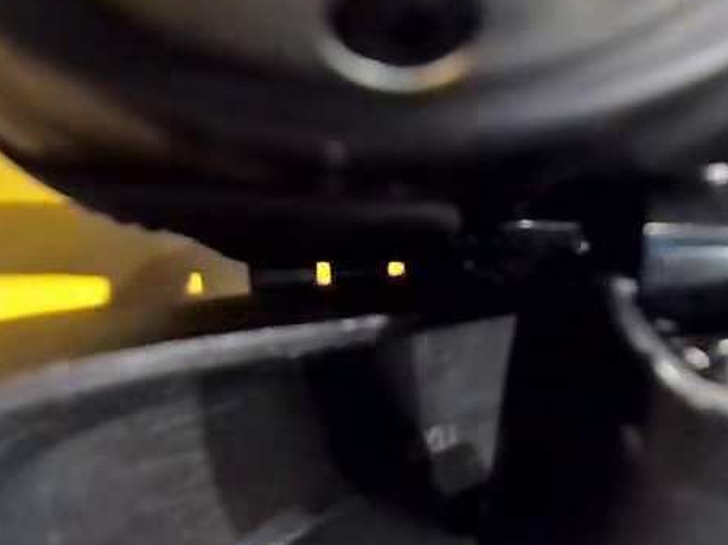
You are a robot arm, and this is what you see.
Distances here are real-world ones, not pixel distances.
<question>Distance of point column 258, row 298 relative to point column 202, row 322? Reply in plain English.</question>
<answer>The 3D distance between point column 202, row 322 and point column 258, row 298 comes to 1.0cm.</answer>
<question>does point column 258, row 298 sit closer to the lens than point column 231, row 144 does
Write 1 for yes and 0 for no.</question>
<answer>0</answer>
<question>Estimate the distance between the camera and point column 221, row 368. Reply in plain English.</question>
<answer>From where the picture was taken, point column 221, row 368 is about 7.1cm away.</answer>
